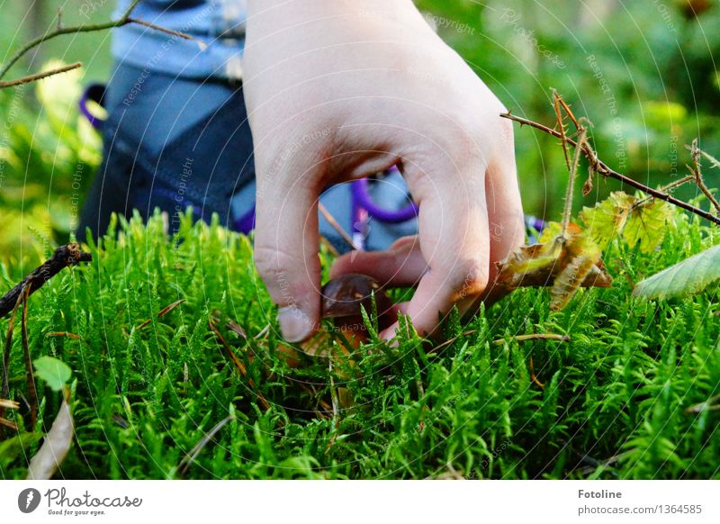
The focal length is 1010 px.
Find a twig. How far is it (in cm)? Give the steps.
Pixel: (29, 359)
Edge pixels: (27, 287), (32, 428)
Size in the image = √((32 − 27)² + (428 − 287)²) = 141 px
Actual size ≈ 4.5 cm
Depth = focal length × actual size ÷ size in the image = 1010 × 4.5 ÷ 141 = 32.2 cm
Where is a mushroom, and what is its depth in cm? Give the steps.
Pixel: (350, 310)
Edge pixels: (305, 352), (379, 283)
Size in the image = √((379 − 305)² + (352 − 283)²) = 101 px
Actual size ≈ 3.9 cm
Depth = focal length × actual size ÷ size in the image = 1010 × 3.9 ÷ 101 = 39.0 cm
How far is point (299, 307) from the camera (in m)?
0.382
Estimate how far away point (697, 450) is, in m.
0.316
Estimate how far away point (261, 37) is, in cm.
40.1
